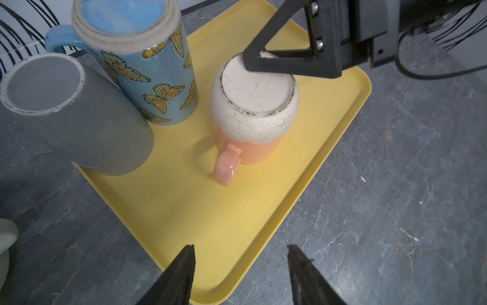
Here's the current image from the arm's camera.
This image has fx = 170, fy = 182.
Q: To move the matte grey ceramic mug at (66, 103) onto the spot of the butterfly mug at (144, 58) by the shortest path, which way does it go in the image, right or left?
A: right
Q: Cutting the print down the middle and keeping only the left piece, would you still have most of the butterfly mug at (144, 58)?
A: yes
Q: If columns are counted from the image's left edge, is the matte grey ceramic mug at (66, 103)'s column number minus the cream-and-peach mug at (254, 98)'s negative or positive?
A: negative
